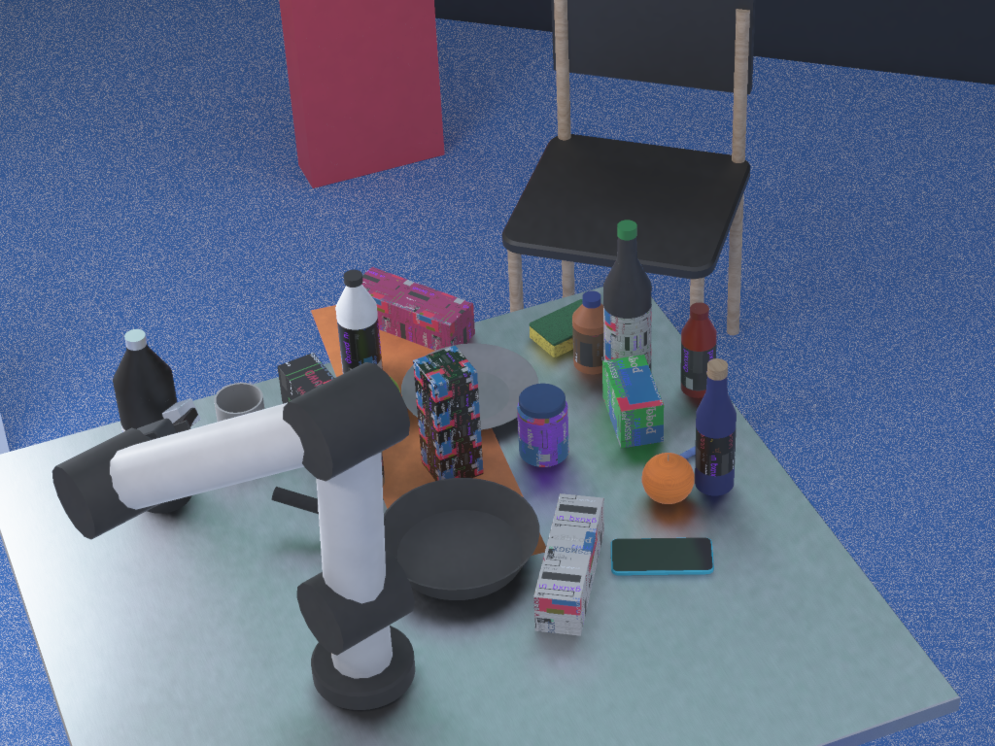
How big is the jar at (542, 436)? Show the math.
True span: about 12.8 cm
Edge pixels: (541, 383), (544, 466)
Span in the image = sqrt((544 - 541)^2 + (466 - 383)^2) = 83 px
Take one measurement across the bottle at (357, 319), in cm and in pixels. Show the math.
True span: about 6.5 cm
Edge pixels: (337, 322), (377, 318)
Span in the image = sqrt((377 - 337)^2 + (322 - 318)^2) = 40 px
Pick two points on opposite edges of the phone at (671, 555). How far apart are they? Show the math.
True span: about 14.8 cm
Edge pixels: (611, 557), (712, 555)
Span in the image = sqrt((712 - 611)^2 + (557 - 555)^2) = 101 px
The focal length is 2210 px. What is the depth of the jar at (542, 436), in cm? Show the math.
Depth = focal length * true span / span in the image = 2210 * 12.8 / 83 = 340.8 cm
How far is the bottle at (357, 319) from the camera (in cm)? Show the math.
Depth = focal length * true span / span in the image = 2210 * 6.5 / 40 = 359.1 cm
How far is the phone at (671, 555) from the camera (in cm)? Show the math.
Depth = focal length * true span / span in the image = 2210 * 14.8 / 101 = 323.8 cm
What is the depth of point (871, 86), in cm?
570.8
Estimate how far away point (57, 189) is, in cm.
549.6
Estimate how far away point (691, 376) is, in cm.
350.7
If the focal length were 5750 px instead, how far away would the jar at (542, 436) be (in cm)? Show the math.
Depth = focal length * true span / span in the image = 5750 * 12.8 / 83 = 886.7 cm
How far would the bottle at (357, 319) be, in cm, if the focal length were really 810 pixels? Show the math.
Depth = focal length * true span / span in the image = 810 * 6.5 / 40 = 131.6 cm
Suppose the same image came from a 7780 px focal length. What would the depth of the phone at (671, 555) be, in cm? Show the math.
Depth = focal length * true span / span in the image = 7780 * 14.8 / 101 = 1140.0 cm
